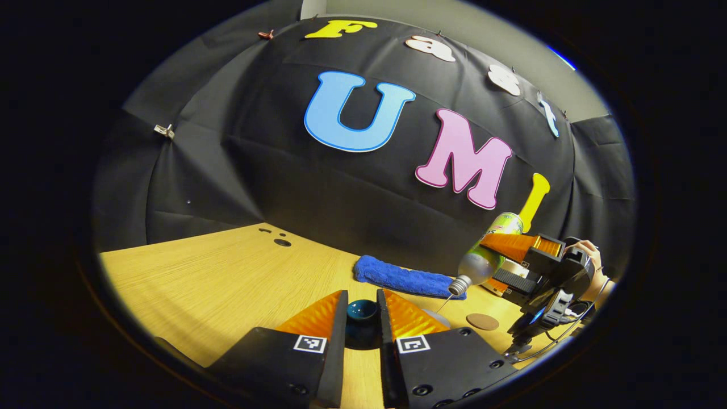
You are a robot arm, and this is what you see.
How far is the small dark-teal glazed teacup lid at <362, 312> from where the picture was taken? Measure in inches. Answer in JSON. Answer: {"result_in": 4.6}
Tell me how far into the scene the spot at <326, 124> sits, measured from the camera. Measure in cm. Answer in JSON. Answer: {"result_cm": 54.5}
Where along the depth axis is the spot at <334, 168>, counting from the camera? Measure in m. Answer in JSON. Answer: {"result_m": 0.586}
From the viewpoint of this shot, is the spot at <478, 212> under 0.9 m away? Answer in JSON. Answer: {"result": true}
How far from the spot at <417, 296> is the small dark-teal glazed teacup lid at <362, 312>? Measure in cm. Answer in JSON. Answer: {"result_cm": 38.1}
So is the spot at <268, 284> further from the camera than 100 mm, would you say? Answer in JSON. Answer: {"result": true}
